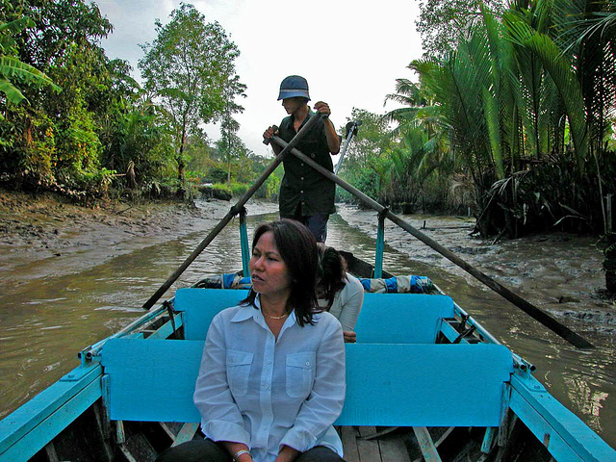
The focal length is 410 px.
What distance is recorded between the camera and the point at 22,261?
6.30 meters

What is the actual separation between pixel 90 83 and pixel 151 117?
3620 mm

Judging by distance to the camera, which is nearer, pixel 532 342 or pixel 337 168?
pixel 532 342

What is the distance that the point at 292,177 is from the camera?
139 inches

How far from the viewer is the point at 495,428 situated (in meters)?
1.65

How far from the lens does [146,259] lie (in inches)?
295

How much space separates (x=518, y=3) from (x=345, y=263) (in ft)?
25.5

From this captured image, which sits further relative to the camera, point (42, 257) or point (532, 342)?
point (42, 257)

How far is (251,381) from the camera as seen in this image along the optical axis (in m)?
1.37

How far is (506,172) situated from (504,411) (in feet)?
26.5

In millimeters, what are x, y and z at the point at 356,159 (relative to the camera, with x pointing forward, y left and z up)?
(46312, -5519, 8143)

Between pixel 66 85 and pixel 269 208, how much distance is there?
24.9 m

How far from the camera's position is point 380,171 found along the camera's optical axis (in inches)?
965

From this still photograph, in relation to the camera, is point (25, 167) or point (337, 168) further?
point (25, 167)

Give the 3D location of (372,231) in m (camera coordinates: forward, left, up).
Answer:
(15.40, -2.42, -0.02)

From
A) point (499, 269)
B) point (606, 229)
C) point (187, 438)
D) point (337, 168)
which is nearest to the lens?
point (187, 438)

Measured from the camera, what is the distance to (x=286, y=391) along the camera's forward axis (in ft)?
4.41

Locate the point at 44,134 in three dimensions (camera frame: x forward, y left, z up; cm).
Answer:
(918, 593, 218)

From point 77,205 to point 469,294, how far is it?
9.70 metres

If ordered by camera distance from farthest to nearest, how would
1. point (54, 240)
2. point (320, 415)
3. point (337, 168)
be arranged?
point (54, 240) → point (337, 168) → point (320, 415)

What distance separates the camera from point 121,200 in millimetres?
13219

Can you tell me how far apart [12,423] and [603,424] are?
281cm

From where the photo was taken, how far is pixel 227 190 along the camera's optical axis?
97.9 ft
